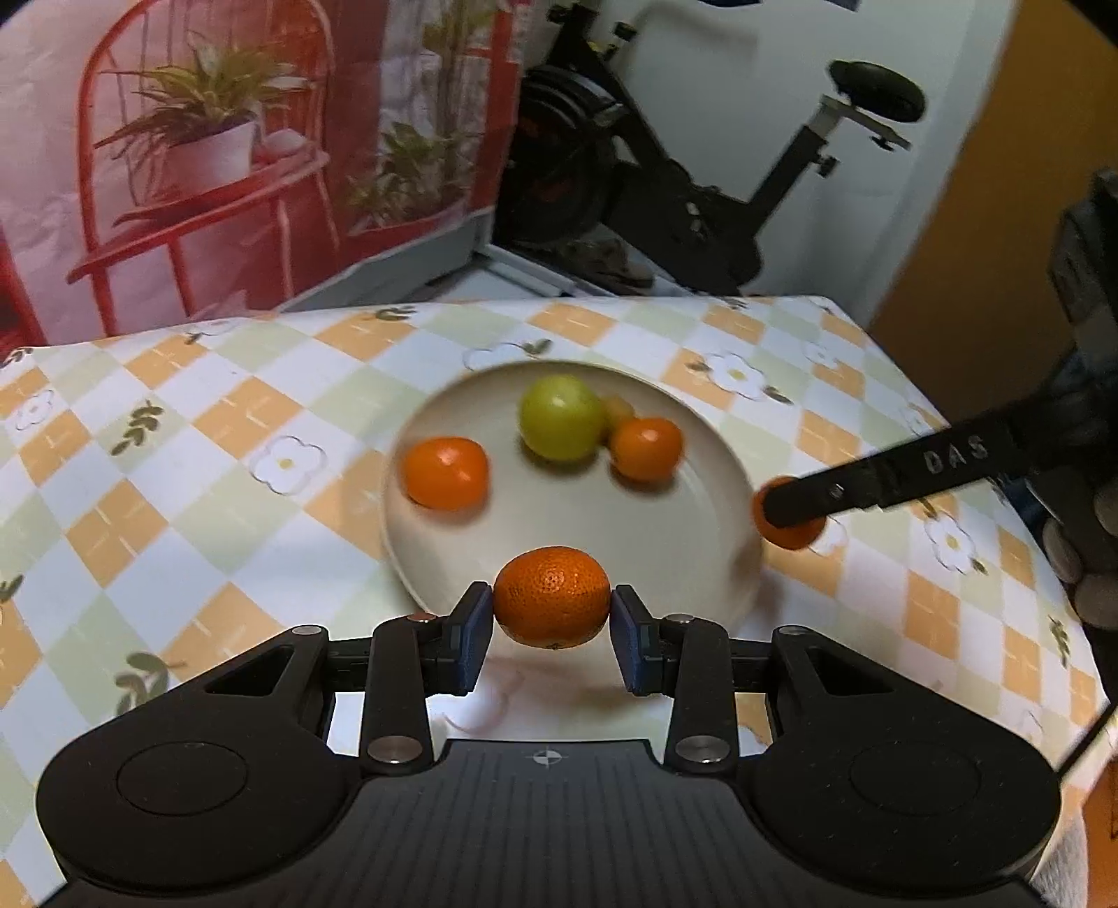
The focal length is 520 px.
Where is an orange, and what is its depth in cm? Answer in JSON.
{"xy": [549, 594], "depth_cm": 14.4}
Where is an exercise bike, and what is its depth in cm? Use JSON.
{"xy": [564, 184], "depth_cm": 114.0}
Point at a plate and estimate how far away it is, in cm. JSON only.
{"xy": [685, 547], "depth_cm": 27.3}
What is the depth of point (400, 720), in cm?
6.8
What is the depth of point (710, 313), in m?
0.450
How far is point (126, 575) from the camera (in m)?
0.200
